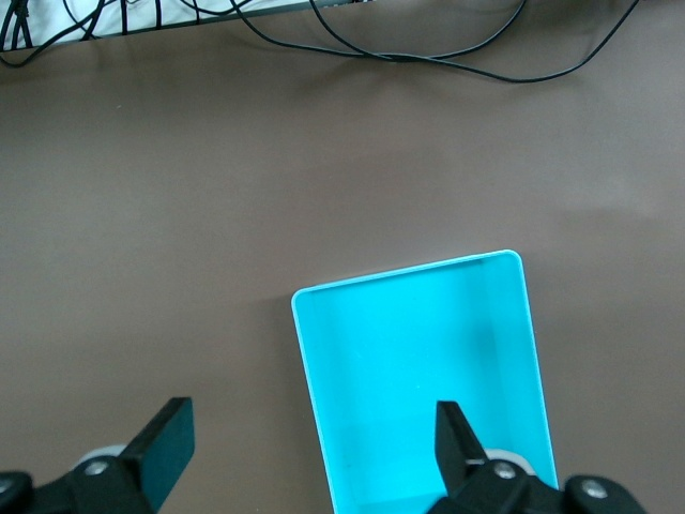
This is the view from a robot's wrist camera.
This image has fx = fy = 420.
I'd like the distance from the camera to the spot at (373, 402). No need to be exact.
53 centimetres.

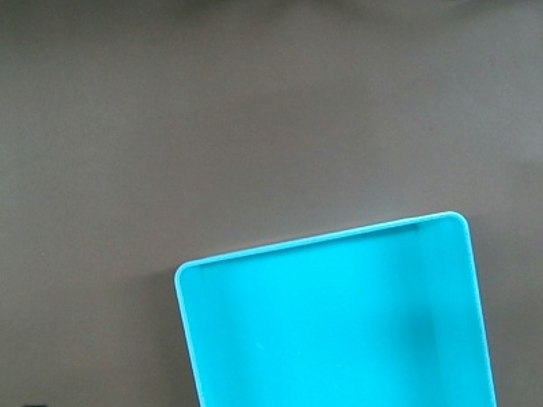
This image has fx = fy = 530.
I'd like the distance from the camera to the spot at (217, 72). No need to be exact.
52 centimetres.

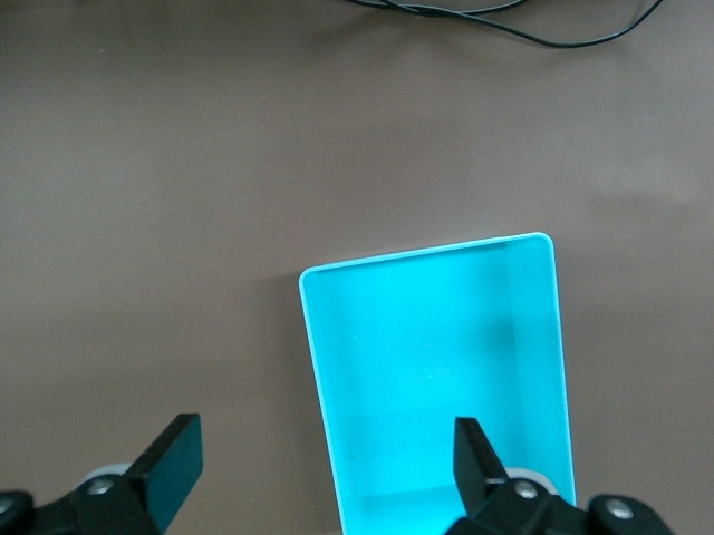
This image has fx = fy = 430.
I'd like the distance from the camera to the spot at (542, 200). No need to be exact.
50 centimetres.

